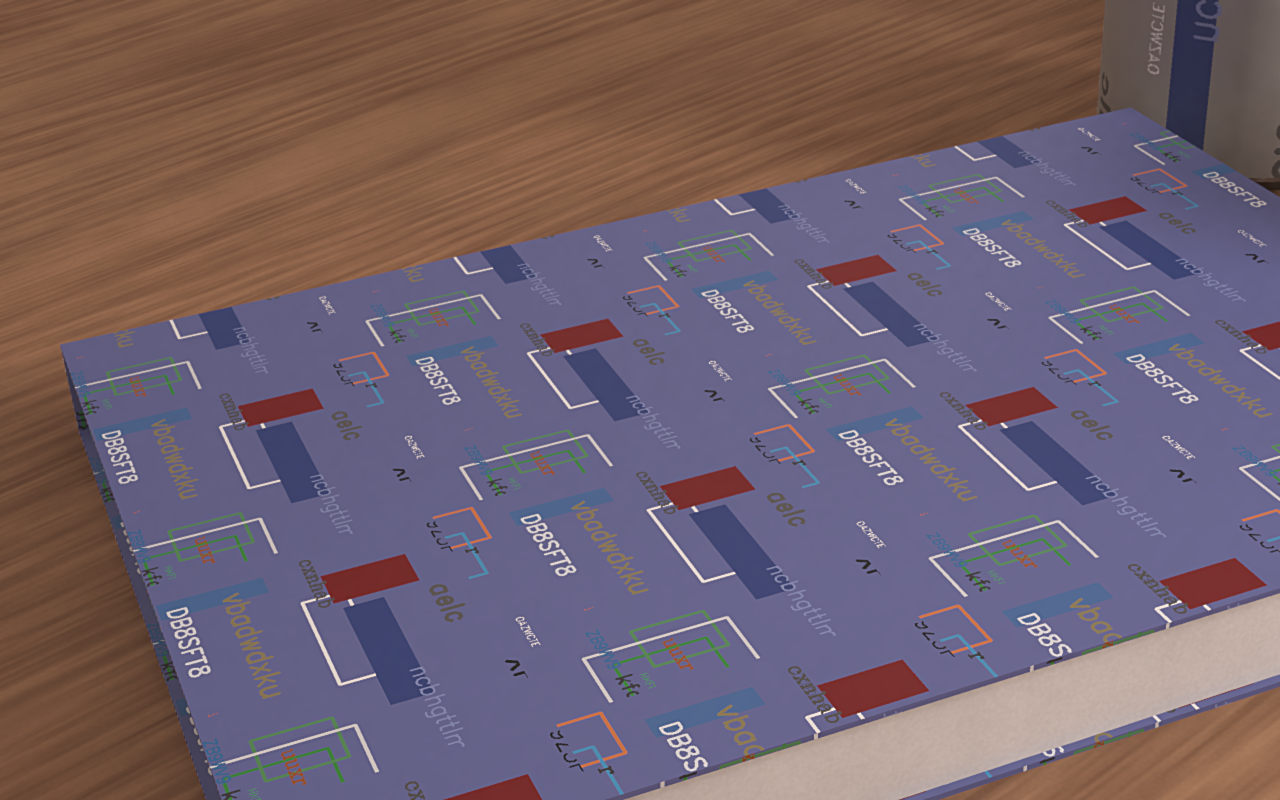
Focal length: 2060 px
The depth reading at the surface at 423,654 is 30.1 cm.
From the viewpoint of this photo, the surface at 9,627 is 34.4 cm away.
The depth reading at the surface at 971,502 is 32.8 cm.
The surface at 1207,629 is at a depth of 30.6 cm.
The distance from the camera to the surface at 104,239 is 47.1 cm.
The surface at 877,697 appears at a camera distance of 28.8 cm.
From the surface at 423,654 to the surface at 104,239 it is 20.6 cm.
